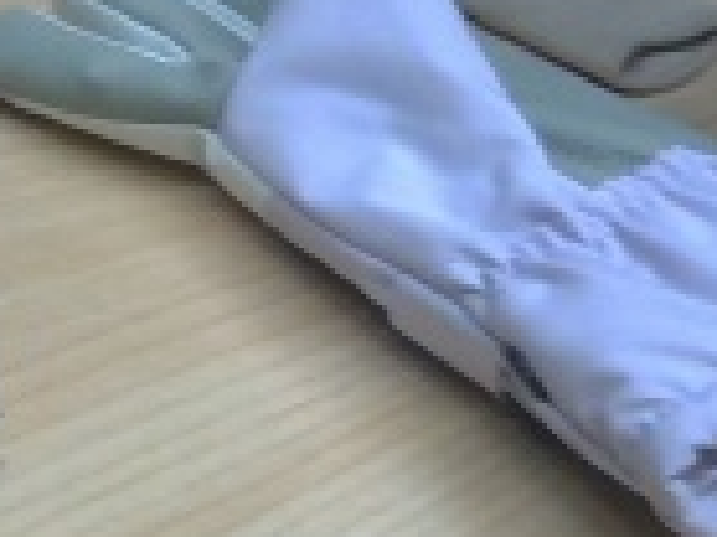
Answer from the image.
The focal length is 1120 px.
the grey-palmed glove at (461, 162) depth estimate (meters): 0.22
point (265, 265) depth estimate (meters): 0.24
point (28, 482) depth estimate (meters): 0.18
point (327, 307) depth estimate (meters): 0.23
